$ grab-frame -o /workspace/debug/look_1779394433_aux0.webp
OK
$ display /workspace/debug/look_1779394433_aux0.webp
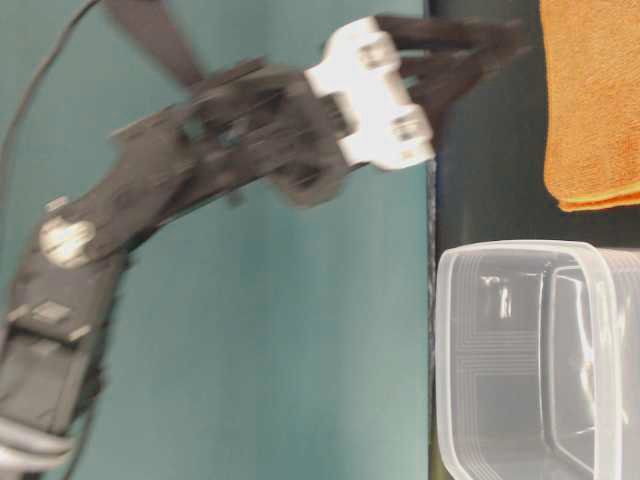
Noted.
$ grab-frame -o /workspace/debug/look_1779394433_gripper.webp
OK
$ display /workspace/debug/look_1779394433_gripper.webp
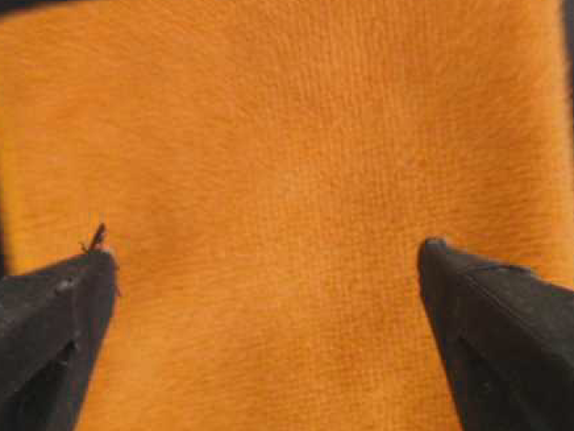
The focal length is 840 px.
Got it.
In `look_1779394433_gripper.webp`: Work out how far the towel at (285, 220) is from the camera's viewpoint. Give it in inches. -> It's 8.5 inches away.
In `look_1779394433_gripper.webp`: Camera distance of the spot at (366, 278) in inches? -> Roughly 8.4 inches from the viewpoint.
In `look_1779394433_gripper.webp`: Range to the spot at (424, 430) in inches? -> About 8.3 inches from the camera.
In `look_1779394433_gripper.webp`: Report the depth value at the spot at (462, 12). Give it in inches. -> Estimated at 8.1 inches.
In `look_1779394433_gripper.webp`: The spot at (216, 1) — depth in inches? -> I'd say 8.3 inches.
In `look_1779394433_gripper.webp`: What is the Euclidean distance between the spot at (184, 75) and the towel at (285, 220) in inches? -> Estimated: 1.8 inches.
